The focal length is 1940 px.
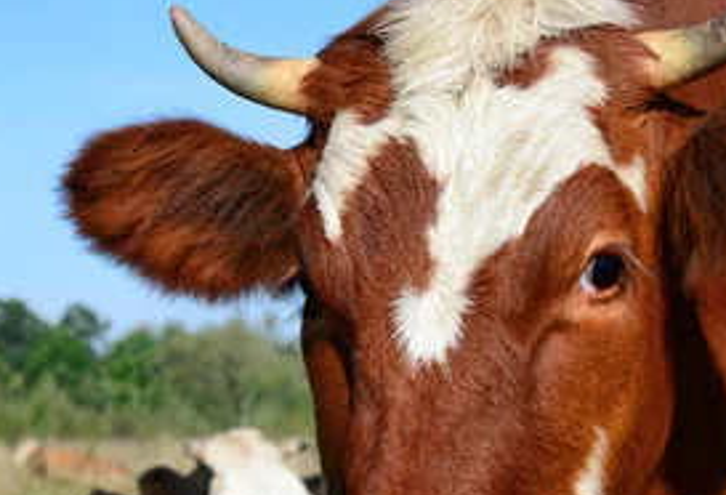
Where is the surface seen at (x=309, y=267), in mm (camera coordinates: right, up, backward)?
(-103, -39, -3788)

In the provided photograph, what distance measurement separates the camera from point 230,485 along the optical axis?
10.4 metres

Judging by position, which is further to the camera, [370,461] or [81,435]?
[81,435]

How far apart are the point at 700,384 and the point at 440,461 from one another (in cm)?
94

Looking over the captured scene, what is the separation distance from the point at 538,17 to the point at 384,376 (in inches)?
33.3

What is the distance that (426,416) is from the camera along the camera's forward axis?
3444 millimetres

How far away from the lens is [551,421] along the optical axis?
3.56 m

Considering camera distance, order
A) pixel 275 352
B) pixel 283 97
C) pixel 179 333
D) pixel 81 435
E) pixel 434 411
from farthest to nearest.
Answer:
1. pixel 179 333
2. pixel 275 352
3. pixel 81 435
4. pixel 283 97
5. pixel 434 411

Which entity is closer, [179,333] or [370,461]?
[370,461]

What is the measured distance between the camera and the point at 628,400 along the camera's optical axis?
374 centimetres

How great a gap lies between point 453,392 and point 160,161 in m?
1.09

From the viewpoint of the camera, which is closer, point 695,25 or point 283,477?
point 695,25

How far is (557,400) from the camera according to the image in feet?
11.7

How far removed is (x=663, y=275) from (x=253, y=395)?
5197cm

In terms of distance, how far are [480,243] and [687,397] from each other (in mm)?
828

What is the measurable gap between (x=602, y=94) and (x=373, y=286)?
611 millimetres

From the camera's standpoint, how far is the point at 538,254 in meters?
3.54

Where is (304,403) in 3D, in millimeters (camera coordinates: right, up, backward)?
(-1443, -3836, -47929)

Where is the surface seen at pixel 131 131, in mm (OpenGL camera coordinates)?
(-503, 251, -4278)

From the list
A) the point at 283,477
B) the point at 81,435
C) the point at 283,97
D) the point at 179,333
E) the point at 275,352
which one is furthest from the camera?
the point at 179,333

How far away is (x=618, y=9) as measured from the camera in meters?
4.03

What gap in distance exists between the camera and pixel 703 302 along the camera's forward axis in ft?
13.4

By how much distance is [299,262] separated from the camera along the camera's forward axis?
162 inches
